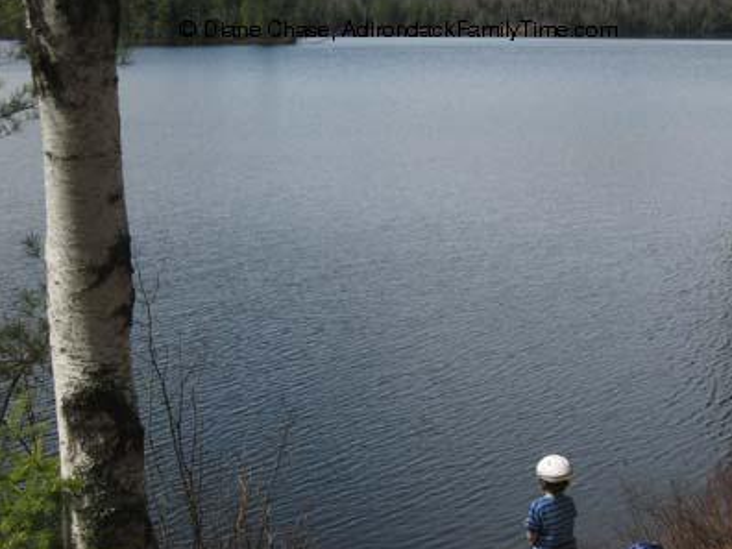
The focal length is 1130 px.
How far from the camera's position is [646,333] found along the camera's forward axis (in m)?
18.4

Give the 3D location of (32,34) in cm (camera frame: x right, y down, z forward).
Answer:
(-105, -76, 359)

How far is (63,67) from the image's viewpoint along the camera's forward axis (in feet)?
11.7

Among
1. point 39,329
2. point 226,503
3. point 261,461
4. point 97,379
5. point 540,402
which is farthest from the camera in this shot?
point 540,402

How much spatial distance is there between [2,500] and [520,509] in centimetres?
932

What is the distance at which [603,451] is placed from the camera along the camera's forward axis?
544 inches

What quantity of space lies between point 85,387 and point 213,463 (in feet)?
29.9

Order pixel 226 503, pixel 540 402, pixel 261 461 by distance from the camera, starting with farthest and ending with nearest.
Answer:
pixel 540 402 → pixel 261 461 → pixel 226 503

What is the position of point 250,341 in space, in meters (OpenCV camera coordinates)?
(-1.71, 0.98, 16.75)

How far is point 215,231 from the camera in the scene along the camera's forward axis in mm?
23504

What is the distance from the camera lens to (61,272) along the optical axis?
363 cm

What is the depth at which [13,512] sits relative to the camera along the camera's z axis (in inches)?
135

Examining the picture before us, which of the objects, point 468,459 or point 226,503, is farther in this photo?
point 468,459

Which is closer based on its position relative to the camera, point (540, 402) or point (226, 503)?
point (226, 503)

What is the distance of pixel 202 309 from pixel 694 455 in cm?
791

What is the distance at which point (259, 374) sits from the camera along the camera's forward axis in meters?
15.4

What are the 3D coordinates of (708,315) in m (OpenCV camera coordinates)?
(5.94, 0.71, 19.63)

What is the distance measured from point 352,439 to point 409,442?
27.7 inches

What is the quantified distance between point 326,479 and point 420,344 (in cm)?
495

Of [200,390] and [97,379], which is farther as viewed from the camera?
[200,390]

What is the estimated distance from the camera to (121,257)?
12.1ft

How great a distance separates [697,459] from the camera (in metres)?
13.8

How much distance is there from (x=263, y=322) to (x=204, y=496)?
674 centimetres
